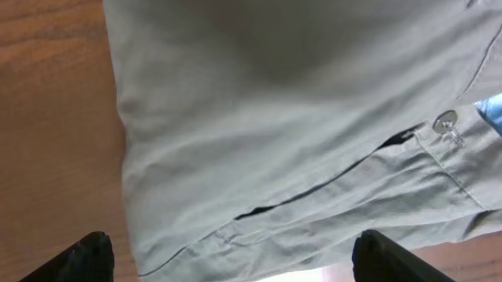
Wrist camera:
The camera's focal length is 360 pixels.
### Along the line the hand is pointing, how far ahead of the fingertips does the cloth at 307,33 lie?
0.140 meters.

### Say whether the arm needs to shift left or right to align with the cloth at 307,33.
Right.

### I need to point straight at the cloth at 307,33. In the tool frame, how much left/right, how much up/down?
Right 0.042 meters, up 0.026 meters.

